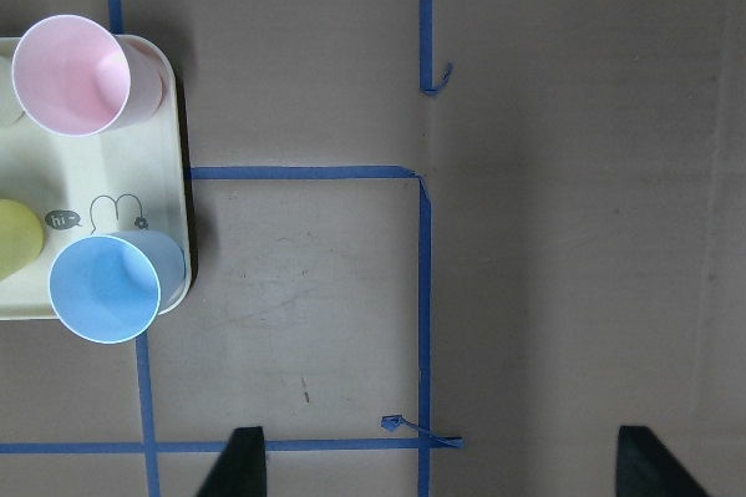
(1) Suppose a check flags an error unless the yellow cup @ [20, 227] sits left of the gripper from the camera's view. Would the check pass?
Solution: yes
(2) Which half, bottom or top, does the yellow cup @ [20, 227] occupy after the frame is given a three-quarter turn clockwise?
Solution: bottom
(3) If this image loads line by line from the top down, which of the pink cup @ [84, 84] or the yellow cup @ [20, 227] appears on screen first?
Solution: the pink cup
